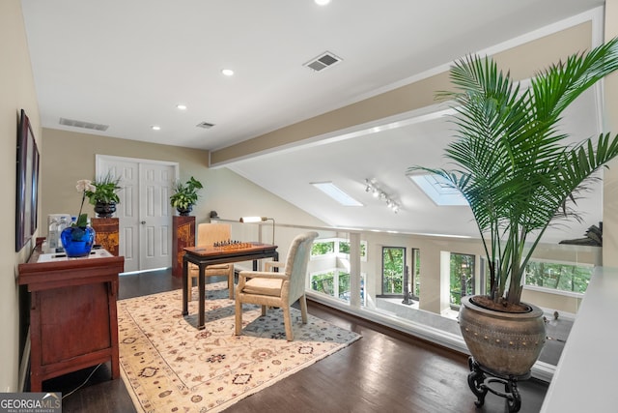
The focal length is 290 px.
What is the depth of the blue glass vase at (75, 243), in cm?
223.4
